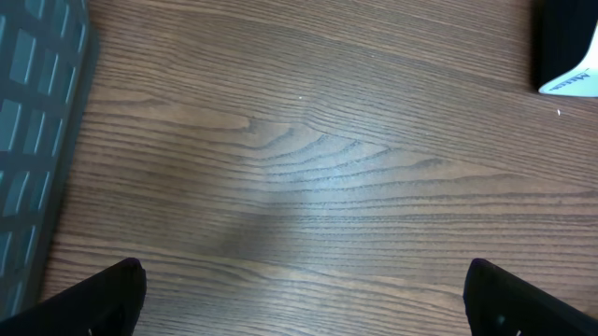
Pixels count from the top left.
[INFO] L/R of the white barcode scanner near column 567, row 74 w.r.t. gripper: right
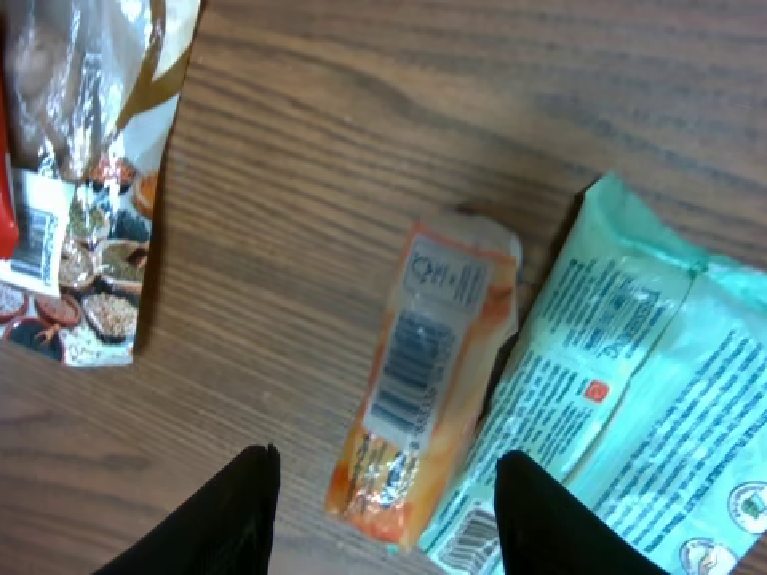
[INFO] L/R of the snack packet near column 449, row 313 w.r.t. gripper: right
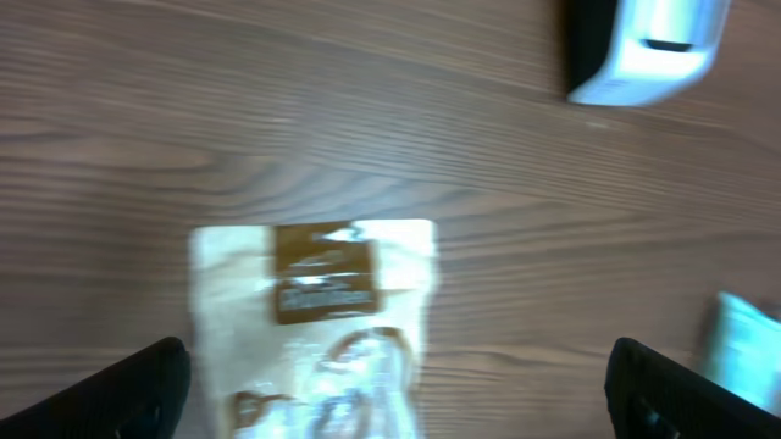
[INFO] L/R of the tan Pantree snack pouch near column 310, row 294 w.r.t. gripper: left
